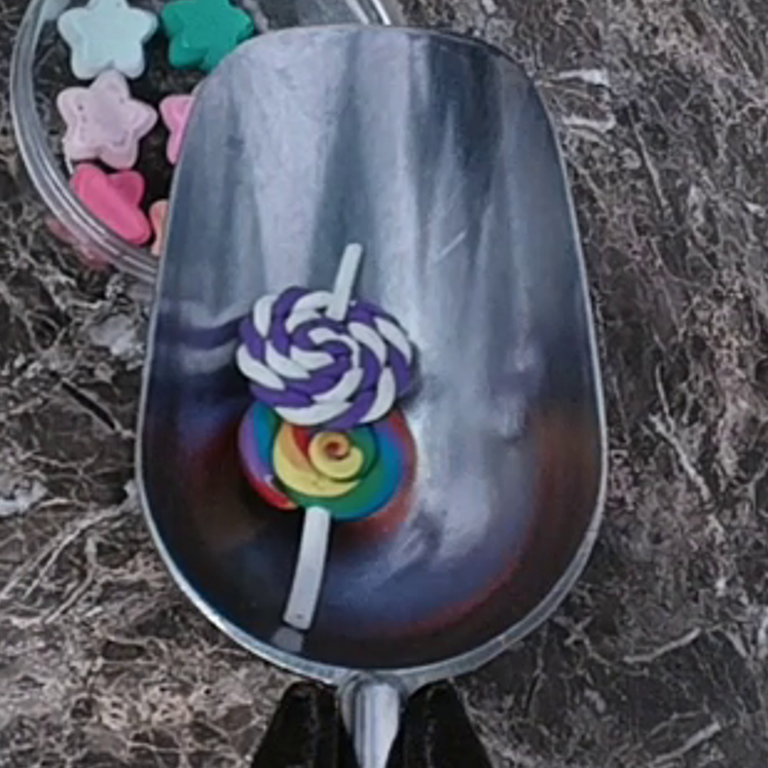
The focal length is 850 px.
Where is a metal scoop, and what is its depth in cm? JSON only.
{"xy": [396, 145], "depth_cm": 12.9}
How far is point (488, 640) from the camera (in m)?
0.090
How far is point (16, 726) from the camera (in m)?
0.189
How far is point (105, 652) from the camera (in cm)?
20.2
